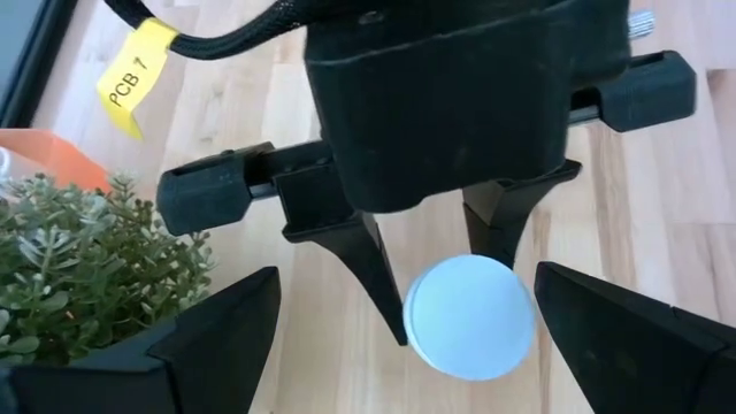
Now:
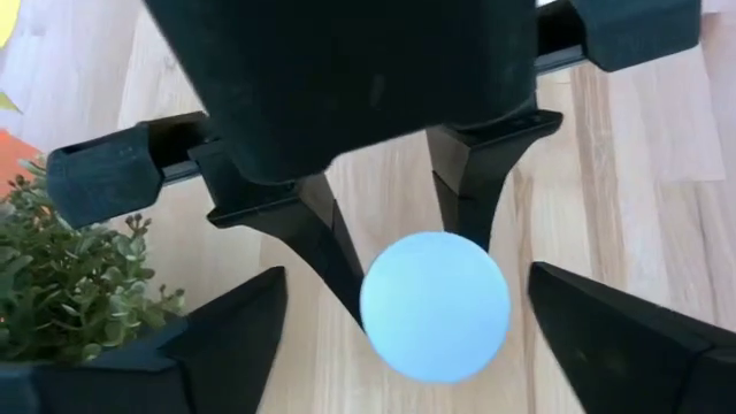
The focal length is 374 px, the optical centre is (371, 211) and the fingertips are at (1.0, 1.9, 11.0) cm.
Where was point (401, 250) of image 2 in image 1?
[444, 269]
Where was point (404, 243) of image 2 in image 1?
[447, 263]
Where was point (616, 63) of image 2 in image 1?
[626, 126]
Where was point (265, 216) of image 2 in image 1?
[331, 235]
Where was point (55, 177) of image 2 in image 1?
[167, 194]
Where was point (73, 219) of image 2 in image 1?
[176, 228]
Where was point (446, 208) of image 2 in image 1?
[475, 236]
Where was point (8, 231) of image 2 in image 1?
[101, 237]
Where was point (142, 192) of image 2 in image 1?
[233, 209]
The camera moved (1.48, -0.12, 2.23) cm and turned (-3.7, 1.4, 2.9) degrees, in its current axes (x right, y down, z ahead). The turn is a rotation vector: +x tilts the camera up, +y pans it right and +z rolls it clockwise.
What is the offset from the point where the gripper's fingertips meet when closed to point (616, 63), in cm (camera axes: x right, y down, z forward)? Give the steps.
Same point in image 1: (626, 126)
Lens distortion: small
Corrected for the turn = (626, 126) rotated by (3.7, -1.4, -2.9) degrees = (612, 89)
Shift in y = 89 - 63 = 26 px
Pixels from centre = 89 - 211 = -122 px
Depth = (focal length * move down - pixels from centre * move ahead) / shift = (374 * (-0.12) - (-122) * 2.23) / 26 = (-44.88 - (-272.06)) / 26 = 227.18 / 26 = 8.7 cm
Right of the camera = (x - centre x) * depth / focal length = (616 - 371) * 8.7 / 374 = 5.7 cm
Down from the camera = (y - centre y) * depth / focal length = (63 - 211) * 8.7 / 374 = -3.4 cm
Offset = (right, down, depth) - fingertips = (5.7, -3.4, 8.7) - (1.0, 1.9, 11.0) = (4.7, -5.3, -2.3) cm
Between the fingers? no
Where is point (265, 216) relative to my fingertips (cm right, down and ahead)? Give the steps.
Same point in image 1: (331, 235)
Lens distortion: small
Corrected for the turn = (331, 235) rotated by (3.7, -1.4, -2.9) degrees = (322, 213)
Shift in x = 322 - 265 = 57 px
Pixels from centre = 322 - 371 = -49 px
Depth = (focal length * move right - pixels from centre * move ahead) / shift = (374 * 1.48 - (-49) * 2.23) / 57 = (553.52 - (-109.27)) / 57 = 662.79 / 57 = 11.6 cm
Right of the camera = (x - centre x) * depth / focal length = (265 - 371) * 11.6 / 374 = -3.3 cm
Down from the camera = (y - centre y) * depth / focal length = (216 - 211) * 11.6 / 374 = 0.2 cm
Offset = (right, down, depth) - fingertips = (-3.3, 0.2, 11.6) - (1.0, 1.9, 11.0) = (-4.3, -1.7, 0.6) cm
Between the fingers? maybe
